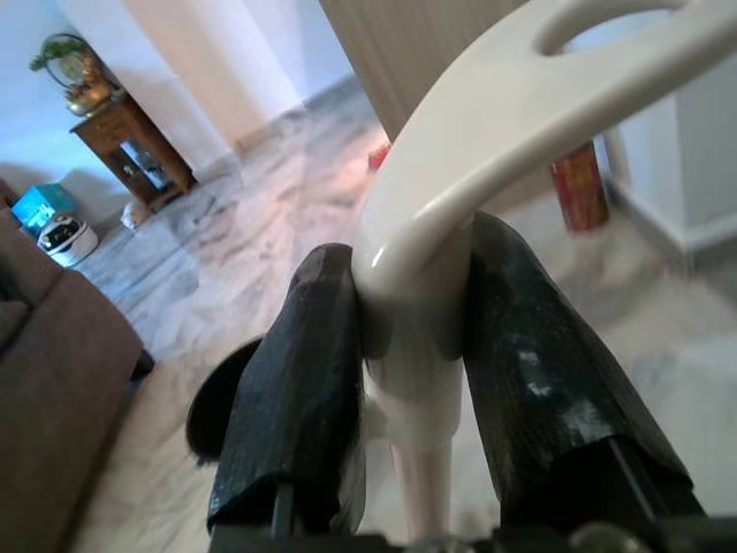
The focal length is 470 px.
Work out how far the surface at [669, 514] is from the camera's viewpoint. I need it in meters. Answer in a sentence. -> Seen from the camera, the surface at [669, 514] lies at a depth of 0.063 m.
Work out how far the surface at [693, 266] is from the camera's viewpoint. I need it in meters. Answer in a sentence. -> Seen from the camera, the surface at [693, 266] lies at a depth of 0.882 m.
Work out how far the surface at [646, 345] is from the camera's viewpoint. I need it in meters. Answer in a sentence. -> Seen from the camera, the surface at [646, 345] lies at a depth of 0.849 m.
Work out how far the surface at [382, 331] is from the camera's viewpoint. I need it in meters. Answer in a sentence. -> Seen from the camera, the surface at [382, 331] lies at a depth of 0.081 m.
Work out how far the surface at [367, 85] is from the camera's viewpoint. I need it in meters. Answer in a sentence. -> Seen from the camera, the surface at [367, 85] lies at a depth of 1.065 m.
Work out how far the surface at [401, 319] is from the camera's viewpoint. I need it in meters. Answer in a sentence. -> Seen from the camera, the surface at [401, 319] lies at a depth of 0.078 m.
